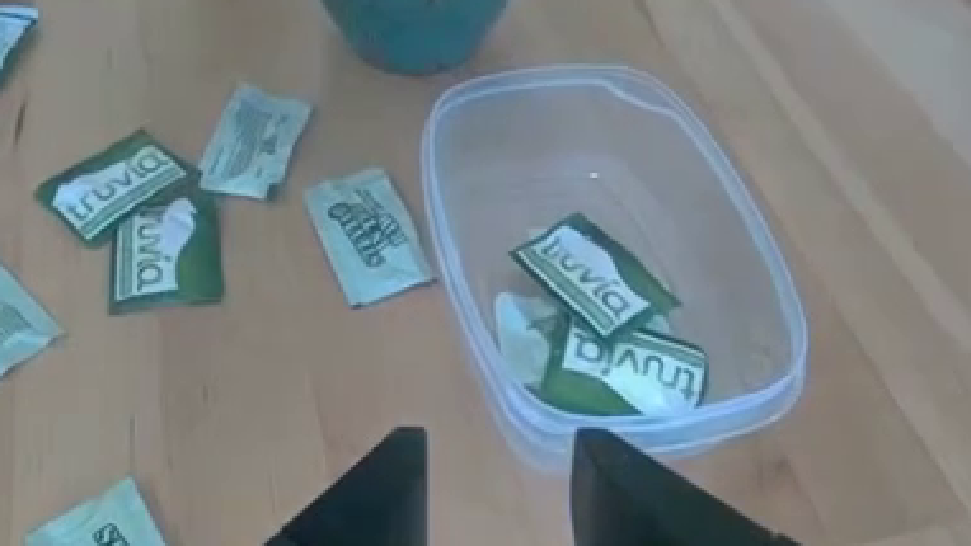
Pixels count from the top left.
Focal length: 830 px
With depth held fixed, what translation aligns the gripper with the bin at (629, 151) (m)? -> 0.067 meters right, 0.013 meters up
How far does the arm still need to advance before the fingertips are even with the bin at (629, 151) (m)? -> 0.225 meters
